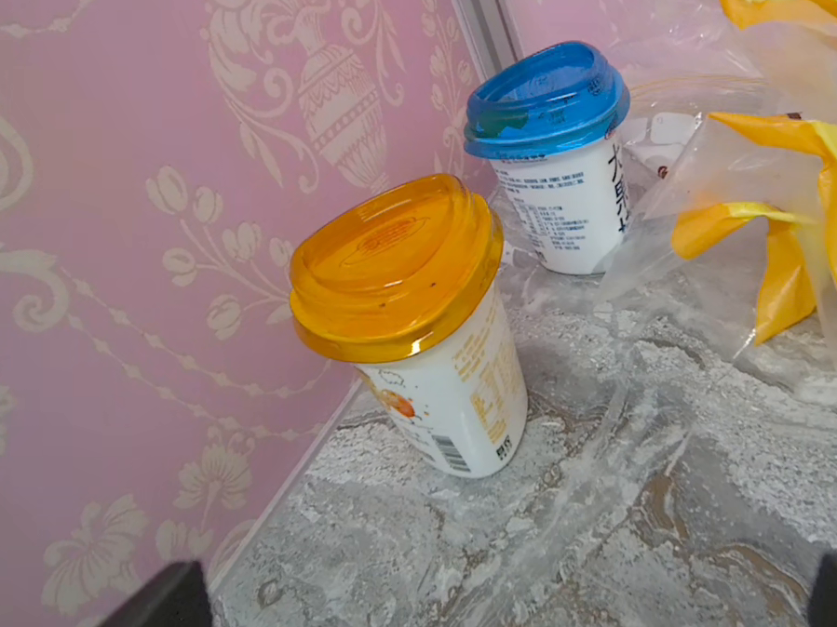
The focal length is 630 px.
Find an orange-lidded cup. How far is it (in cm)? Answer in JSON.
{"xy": [398, 308], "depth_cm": 23.2}
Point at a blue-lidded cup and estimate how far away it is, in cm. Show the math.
Location: (541, 118)
Opposite edges: (511, 67), (624, 231)
Size in pixels = √((624 − 511)² + (231 − 67)²) = 199 px
Real size ≈ 11.4 cm
Distance = focal length × real size / size in pixels = 630 × 11.4 / 199 = 36.1 cm
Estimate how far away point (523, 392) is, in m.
0.310
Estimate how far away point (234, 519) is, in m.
0.373
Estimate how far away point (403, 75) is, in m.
0.522
